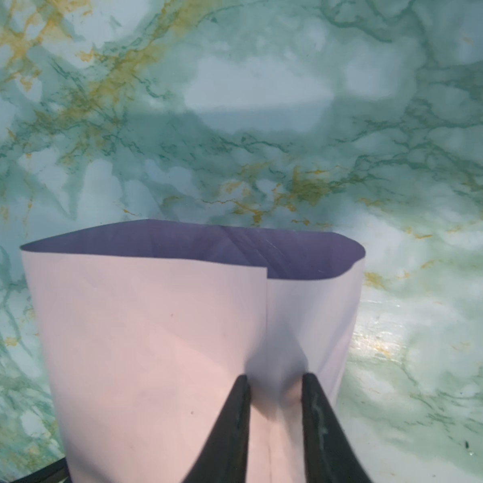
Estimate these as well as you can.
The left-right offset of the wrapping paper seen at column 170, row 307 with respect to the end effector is 3 cm to the left.
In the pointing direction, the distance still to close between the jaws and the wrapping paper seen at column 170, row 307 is 1 cm.
